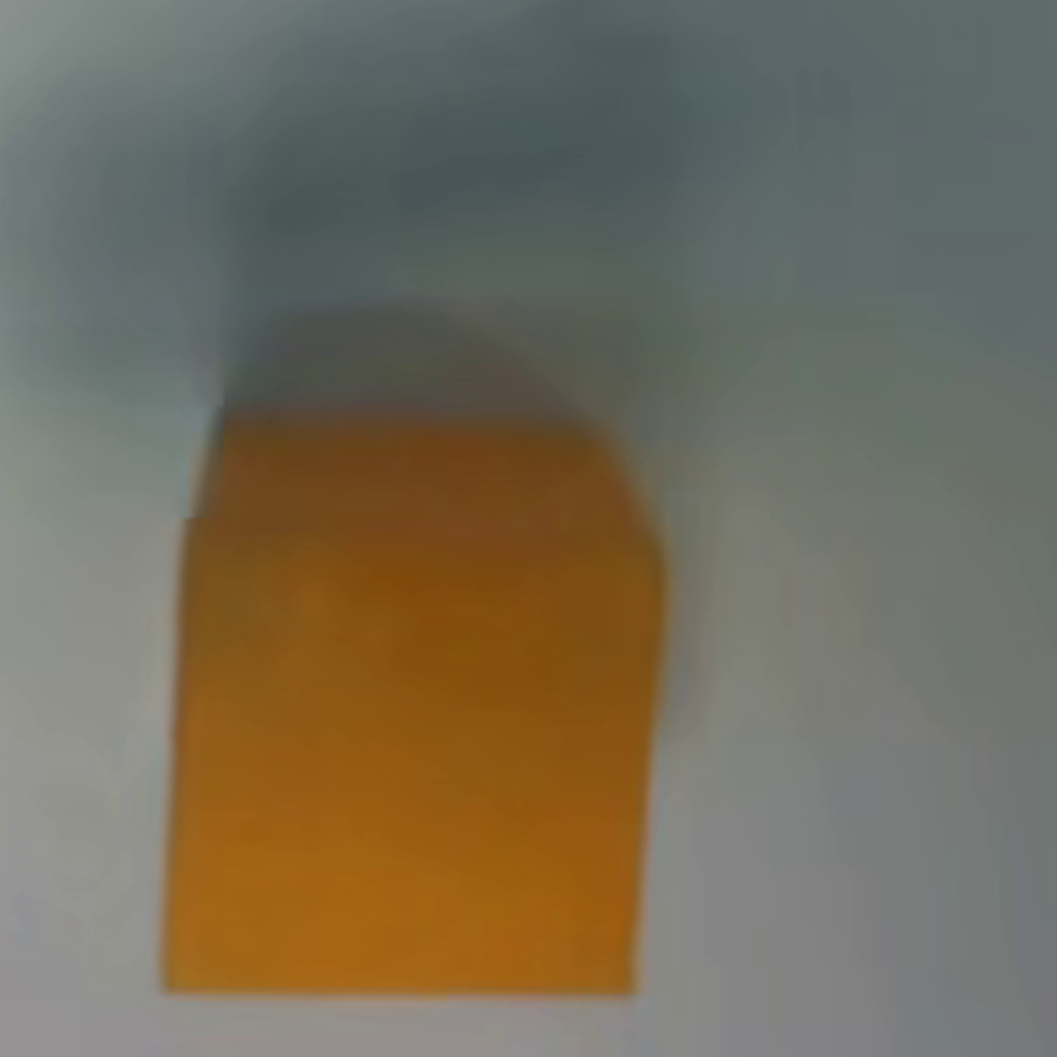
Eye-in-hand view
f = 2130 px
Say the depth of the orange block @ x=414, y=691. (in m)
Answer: Around 0.170 m.
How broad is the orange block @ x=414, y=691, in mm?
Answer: Approximately 38 mm.
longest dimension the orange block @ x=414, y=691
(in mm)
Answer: I'd guess 53 mm.
